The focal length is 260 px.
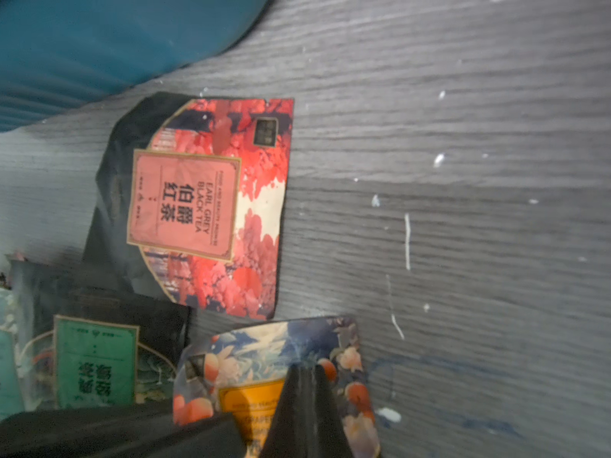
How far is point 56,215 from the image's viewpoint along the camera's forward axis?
156 millimetres

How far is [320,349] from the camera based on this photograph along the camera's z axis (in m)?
0.090

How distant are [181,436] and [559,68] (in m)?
0.151

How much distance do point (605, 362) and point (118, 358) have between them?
17.2 cm

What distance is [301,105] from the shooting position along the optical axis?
9.1cm

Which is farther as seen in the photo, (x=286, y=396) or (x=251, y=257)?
(x=251, y=257)

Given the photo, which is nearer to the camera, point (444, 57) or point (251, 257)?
point (444, 57)

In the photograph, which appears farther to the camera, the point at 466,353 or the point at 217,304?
the point at 217,304

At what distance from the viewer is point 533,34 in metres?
0.065

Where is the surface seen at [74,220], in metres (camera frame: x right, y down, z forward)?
(-0.131, -0.005, 0.150)

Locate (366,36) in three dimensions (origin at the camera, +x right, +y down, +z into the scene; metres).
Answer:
(0.019, -0.057, 0.081)

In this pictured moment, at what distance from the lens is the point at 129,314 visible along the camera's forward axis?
0.117m

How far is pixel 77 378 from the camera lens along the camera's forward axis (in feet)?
0.393

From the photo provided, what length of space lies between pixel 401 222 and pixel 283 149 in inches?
1.88

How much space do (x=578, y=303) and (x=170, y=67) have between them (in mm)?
152

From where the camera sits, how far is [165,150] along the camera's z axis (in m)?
0.108

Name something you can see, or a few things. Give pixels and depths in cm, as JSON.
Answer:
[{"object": "red Earl Grey sachet", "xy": [204, 205], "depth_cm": 10.3}]

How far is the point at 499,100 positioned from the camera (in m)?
0.068
